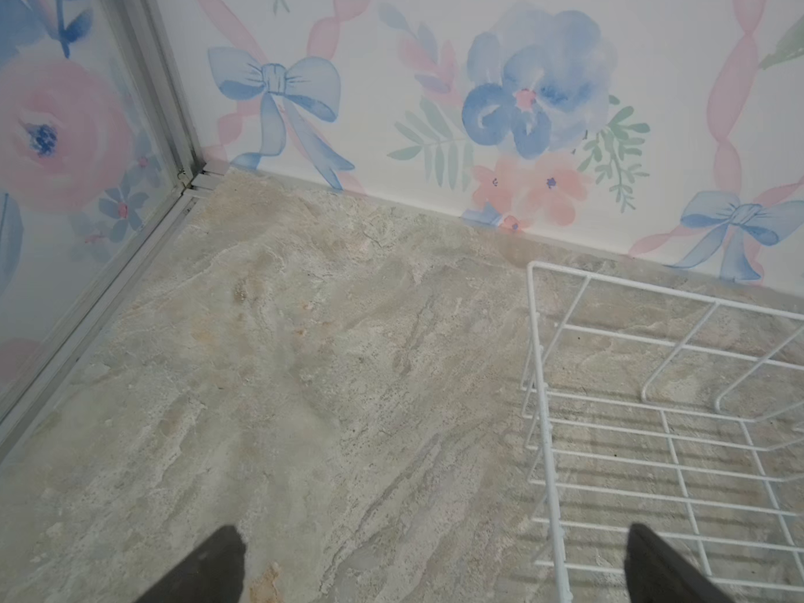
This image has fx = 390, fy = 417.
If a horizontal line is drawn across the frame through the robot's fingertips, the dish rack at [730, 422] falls above it.
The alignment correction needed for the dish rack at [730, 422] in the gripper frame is 12 in to the right and 7 in down.
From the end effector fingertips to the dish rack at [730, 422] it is 17 in.
